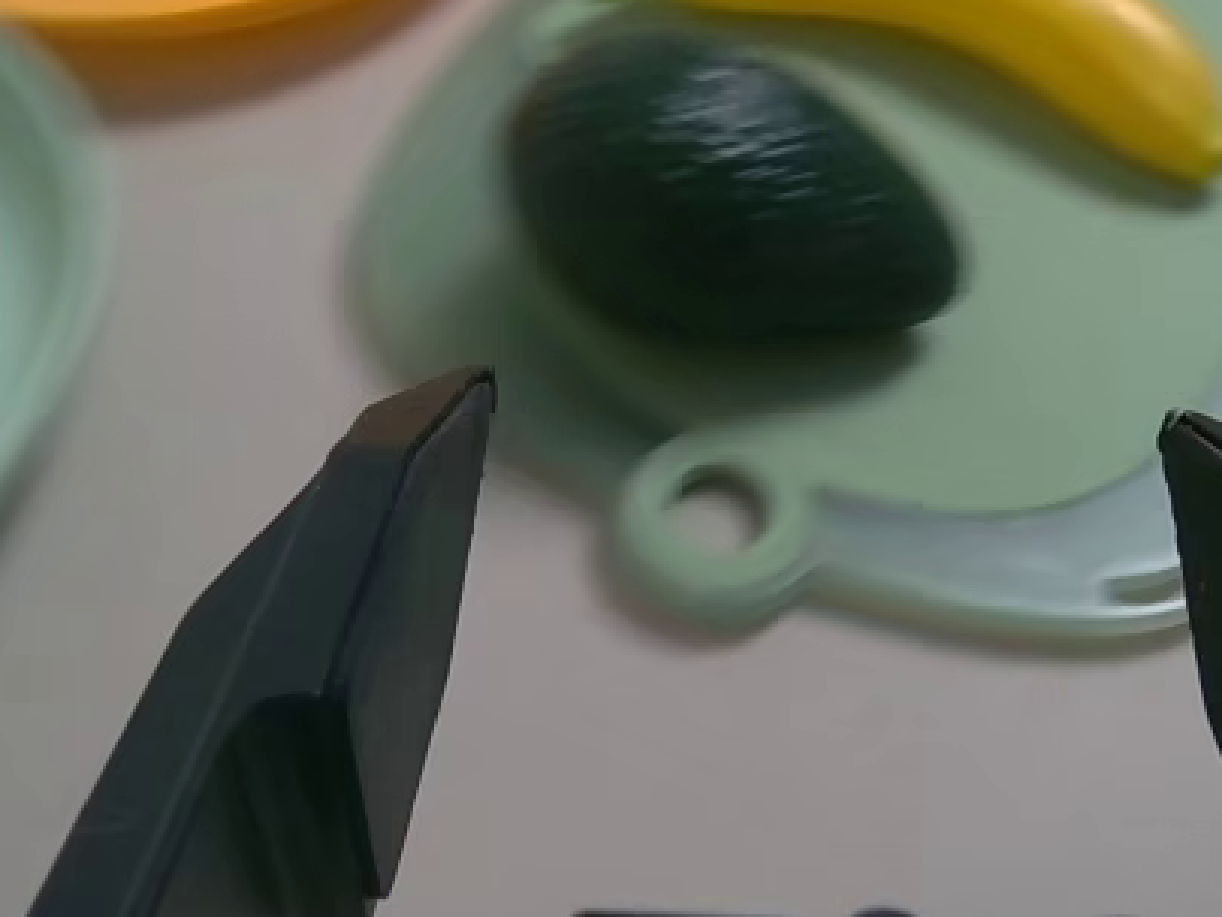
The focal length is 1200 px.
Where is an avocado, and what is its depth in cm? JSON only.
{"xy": [707, 200], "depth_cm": 20.2}
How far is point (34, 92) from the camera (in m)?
0.246
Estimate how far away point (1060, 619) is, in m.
0.216
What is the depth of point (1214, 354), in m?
0.252
